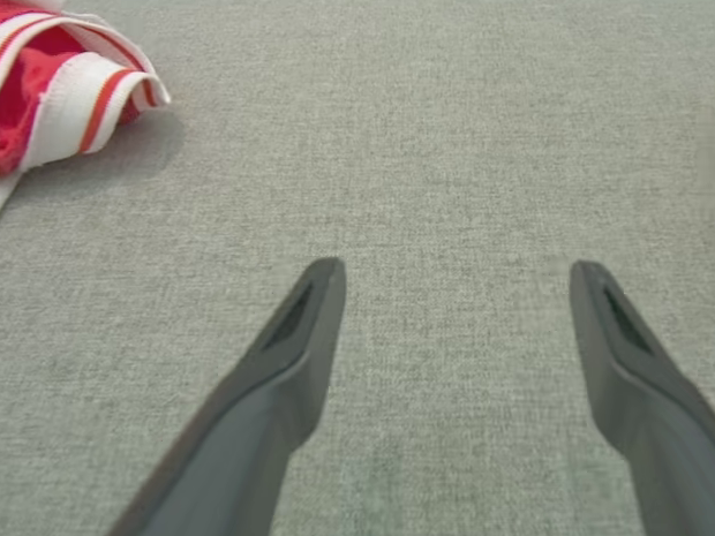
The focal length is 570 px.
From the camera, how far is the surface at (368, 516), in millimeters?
Somewhere near 134 mm.
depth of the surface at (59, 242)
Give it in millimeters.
Maybe 203 mm.
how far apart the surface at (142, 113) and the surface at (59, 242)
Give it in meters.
0.074 m or so.
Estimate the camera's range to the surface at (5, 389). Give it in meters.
Looks like 0.169 m.
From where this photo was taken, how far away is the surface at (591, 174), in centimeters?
Roughly 18.9 cm from the viewpoint.
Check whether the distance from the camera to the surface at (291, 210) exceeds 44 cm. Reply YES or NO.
NO
